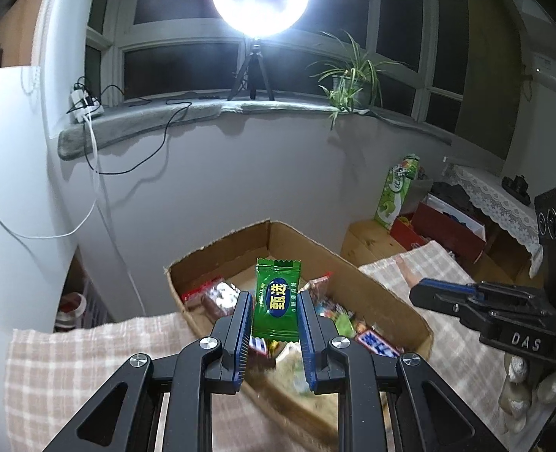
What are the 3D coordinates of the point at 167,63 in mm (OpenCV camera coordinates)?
(-582, -882, 921)

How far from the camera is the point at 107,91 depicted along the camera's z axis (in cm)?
79.6

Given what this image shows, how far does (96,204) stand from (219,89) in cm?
97.9

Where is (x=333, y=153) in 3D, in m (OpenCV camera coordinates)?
(0.176, -0.232, 0.707)

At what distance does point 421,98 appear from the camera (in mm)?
1601

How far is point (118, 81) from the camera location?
825 millimetres

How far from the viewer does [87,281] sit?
21.76 inches

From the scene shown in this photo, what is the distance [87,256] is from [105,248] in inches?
3.07

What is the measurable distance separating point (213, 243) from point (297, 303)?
7.35 inches

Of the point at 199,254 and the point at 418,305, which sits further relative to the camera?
the point at 199,254

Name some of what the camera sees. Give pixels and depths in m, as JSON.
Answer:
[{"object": "red box", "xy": [442, 225], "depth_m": 0.696}, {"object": "green carton", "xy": [395, 195], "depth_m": 0.853}, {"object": "open cardboard box", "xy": [374, 290], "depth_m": 0.242}, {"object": "tripod", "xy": [254, 73], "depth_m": 0.549}, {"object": "wooden crate", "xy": [370, 241], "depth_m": 0.861}, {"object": "green candy packet", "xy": [276, 299], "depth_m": 0.119}]

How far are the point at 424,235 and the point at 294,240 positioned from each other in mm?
701

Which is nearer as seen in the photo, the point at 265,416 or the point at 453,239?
the point at 265,416

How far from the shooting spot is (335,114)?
55.2 cm

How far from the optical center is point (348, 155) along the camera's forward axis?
2.416 ft

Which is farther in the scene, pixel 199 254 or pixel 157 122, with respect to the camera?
pixel 157 122

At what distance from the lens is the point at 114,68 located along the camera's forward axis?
0.762 metres

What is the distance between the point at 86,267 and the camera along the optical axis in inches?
21.55
